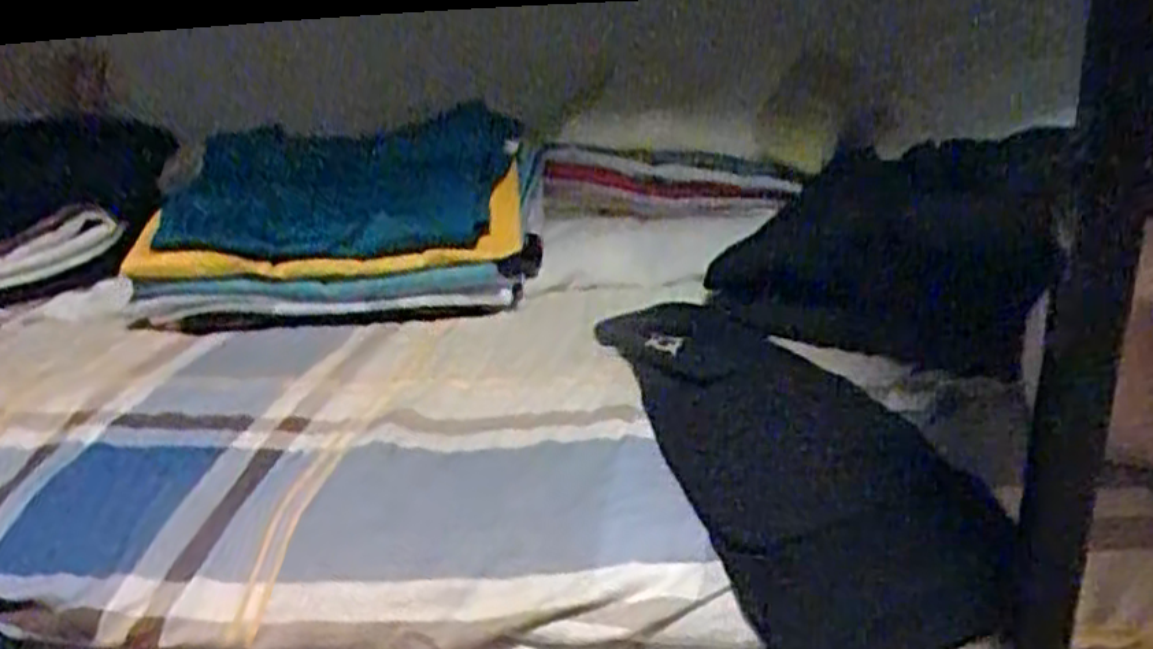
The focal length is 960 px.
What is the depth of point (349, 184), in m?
0.849
